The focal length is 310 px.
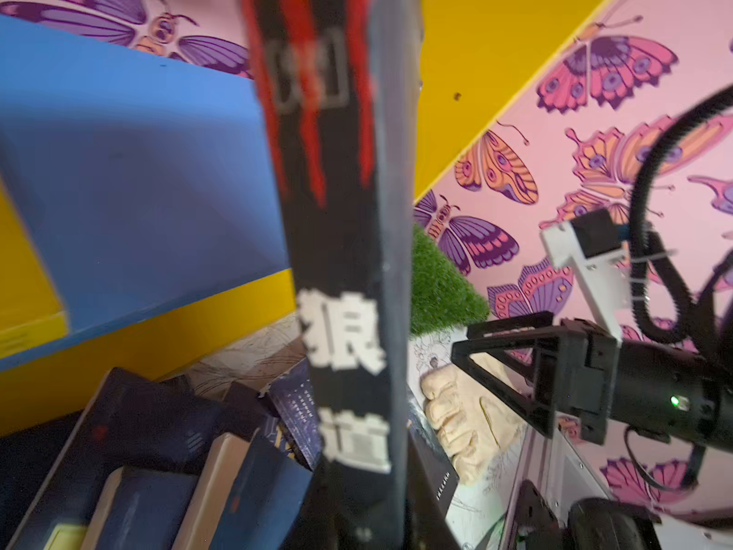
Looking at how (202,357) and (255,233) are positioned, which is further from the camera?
(202,357)

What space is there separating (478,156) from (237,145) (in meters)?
0.487

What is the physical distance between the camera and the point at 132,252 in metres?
0.161

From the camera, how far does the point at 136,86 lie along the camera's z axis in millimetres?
222

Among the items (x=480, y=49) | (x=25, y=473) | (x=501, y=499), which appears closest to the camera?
(x=25, y=473)

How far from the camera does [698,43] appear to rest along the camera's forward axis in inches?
15.67

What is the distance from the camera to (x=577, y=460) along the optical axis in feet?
1.865

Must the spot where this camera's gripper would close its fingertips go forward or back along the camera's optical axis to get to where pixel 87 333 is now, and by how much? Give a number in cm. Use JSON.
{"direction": "forward", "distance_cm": 3.9}

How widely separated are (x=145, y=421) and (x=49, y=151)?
16.1 centimetres

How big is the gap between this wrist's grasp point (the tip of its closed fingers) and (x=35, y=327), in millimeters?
129

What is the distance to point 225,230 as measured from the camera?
8.00 inches

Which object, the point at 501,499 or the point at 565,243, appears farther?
the point at 501,499

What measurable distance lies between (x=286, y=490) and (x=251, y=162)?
0.237 m

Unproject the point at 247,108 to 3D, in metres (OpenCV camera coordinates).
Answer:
(-0.112, -0.147, 0.290)

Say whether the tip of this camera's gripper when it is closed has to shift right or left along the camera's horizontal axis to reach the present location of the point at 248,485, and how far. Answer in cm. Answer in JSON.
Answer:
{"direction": "left", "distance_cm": 8.1}

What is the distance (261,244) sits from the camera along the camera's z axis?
216 millimetres

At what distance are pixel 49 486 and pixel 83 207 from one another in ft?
0.471

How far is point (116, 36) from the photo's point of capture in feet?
1.268

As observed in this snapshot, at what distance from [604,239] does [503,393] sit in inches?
4.93

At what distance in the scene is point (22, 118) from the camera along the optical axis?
0.534 ft

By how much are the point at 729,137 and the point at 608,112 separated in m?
0.143

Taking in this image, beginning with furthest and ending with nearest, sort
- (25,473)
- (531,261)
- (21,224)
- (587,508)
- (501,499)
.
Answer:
(531,261), (501,499), (587,508), (25,473), (21,224)

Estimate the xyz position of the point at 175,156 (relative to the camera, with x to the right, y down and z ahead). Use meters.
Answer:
(-0.129, -0.075, 0.210)

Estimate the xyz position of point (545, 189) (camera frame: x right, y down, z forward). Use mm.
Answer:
(321, -143, 543)

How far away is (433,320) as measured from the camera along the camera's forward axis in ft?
1.719

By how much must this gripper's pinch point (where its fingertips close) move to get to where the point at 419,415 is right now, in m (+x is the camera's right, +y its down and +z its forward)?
(0.068, 0.124, 0.311)
